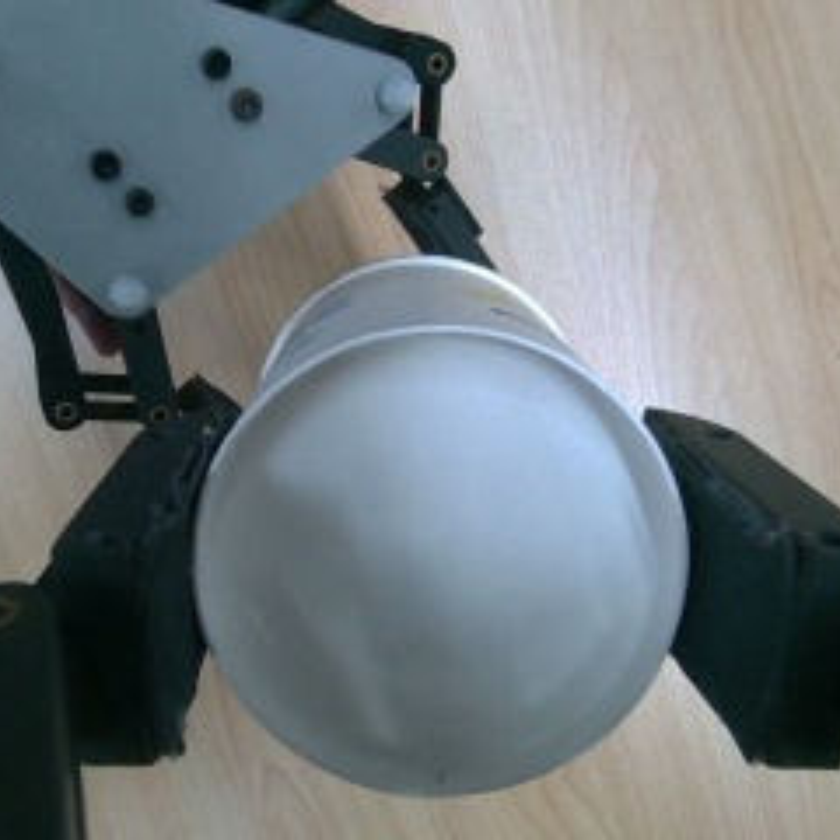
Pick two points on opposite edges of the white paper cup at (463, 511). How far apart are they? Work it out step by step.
True size ≈ 5.1 cm
Opposite edges: (244, 703), (603, 390)
Size in the image = √((603 - 244)² + (703 - 390)²) = 476 px
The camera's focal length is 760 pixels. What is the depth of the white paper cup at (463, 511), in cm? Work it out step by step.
Depth = focal length · true size / size in the image = 760 · 5.1 / 476 = 8.1 cm
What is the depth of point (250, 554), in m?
0.08
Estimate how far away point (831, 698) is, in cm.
7.2
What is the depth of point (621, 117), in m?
0.30
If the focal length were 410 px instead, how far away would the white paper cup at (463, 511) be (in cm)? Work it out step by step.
Depth = focal length · true size / size in the image = 410 · 5.1 / 476 = 4.4 cm
